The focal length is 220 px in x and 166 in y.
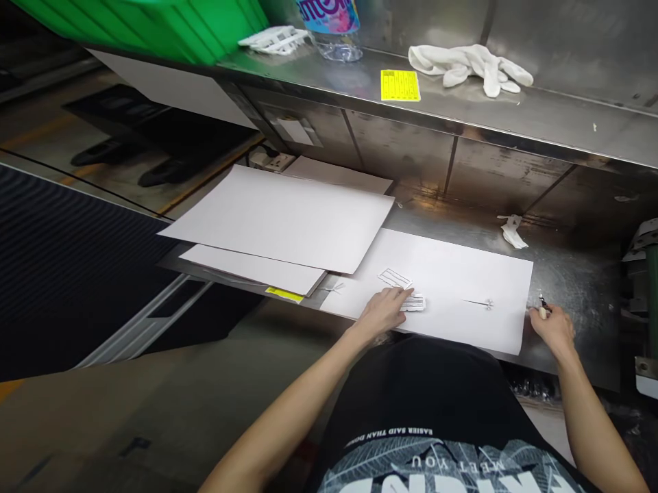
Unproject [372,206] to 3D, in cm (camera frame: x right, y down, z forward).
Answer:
(10.8, -14.5, 61.8)

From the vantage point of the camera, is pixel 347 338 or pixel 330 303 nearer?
pixel 347 338

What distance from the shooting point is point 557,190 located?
349mm

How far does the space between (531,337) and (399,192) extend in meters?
0.655

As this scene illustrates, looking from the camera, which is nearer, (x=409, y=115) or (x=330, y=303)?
(x=409, y=115)

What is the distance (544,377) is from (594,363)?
0.163 metres

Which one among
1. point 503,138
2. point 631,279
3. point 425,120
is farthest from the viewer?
point 631,279

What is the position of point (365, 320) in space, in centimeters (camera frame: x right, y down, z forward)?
(6.4, 18.9, 43.5)

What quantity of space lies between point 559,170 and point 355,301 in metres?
0.615

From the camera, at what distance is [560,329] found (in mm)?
275

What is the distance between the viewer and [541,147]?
19.5 cm

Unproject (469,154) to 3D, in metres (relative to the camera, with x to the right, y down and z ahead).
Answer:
(0.287, -0.280, 0.411)

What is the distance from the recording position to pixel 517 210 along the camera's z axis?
0.494m

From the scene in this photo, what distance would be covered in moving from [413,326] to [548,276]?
0.407m

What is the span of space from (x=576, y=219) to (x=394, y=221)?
21.42 inches

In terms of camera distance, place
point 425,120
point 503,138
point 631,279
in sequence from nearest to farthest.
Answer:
point 503,138 < point 425,120 < point 631,279

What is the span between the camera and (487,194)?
50.2 centimetres

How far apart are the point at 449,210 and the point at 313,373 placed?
0.577m

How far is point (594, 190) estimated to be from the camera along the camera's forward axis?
0.290m

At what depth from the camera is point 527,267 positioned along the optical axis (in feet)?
1.429

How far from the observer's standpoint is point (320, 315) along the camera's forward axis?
1320mm

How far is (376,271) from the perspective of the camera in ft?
1.909

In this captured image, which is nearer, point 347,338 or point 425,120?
point 425,120
